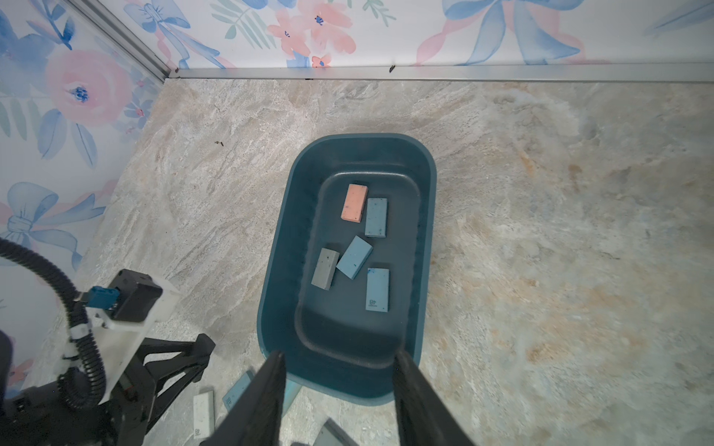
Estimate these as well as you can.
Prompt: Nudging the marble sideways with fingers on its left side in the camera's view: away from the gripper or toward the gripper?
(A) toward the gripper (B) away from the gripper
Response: (B) away from the gripper

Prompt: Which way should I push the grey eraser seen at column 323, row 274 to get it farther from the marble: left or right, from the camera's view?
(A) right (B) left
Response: (B) left

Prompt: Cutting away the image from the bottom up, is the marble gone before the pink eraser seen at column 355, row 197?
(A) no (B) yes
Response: (B) yes

